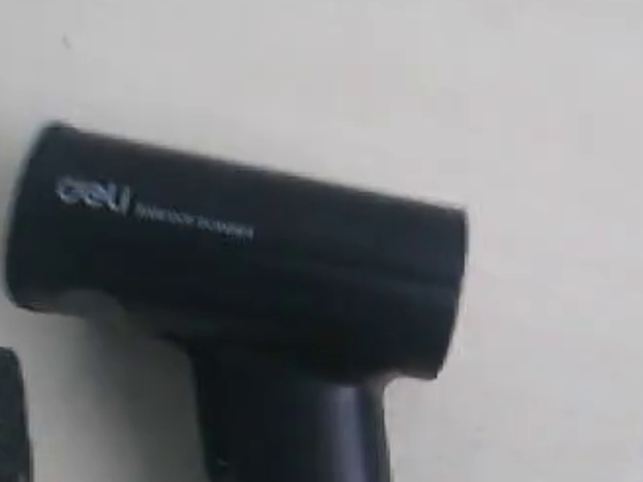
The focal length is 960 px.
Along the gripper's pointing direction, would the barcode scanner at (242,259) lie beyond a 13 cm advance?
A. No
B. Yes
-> A.
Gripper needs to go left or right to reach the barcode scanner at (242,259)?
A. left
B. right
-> A.
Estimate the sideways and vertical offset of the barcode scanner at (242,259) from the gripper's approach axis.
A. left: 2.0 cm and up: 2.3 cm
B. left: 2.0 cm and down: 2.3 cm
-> B.
